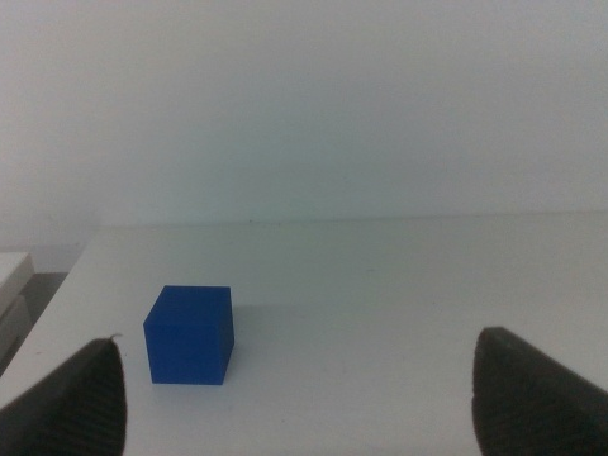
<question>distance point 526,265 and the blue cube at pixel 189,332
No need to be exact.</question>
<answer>33 centimeters</answer>
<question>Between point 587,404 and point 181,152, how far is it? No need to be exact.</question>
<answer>56 centimeters</answer>
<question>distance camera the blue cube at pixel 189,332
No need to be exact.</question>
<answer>38 centimeters</answer>
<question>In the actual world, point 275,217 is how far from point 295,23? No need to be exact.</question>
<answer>21 centimeters</answer>
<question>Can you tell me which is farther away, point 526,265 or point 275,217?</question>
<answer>point 275,217</answer>
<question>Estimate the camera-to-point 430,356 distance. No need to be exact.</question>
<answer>43 centimeters</answer>
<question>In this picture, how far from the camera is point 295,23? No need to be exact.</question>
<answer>55 centimeters</answer>
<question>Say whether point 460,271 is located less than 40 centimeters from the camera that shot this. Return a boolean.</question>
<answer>false</answer>
